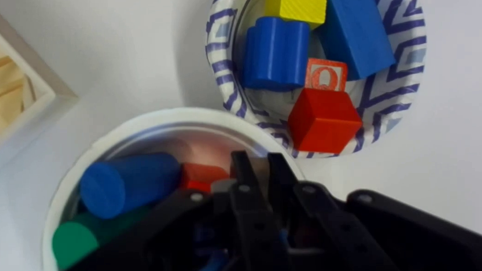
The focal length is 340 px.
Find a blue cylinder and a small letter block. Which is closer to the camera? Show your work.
Blue cylinder: pixel (142, 179), depth ≈ 16.9 cm
Small letter block: pixel (325, 75), depth ≈ 22.3 cm
Comparison: 16.9 < 22.3
Closer to the camera: blue cylinder
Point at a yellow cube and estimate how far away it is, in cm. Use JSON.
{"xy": [298, 0], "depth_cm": 21.1}
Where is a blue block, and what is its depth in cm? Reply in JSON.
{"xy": [357, 31], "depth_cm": 21.9}
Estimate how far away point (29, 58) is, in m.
0.184
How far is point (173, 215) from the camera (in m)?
0.110
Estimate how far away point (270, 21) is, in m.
0.211
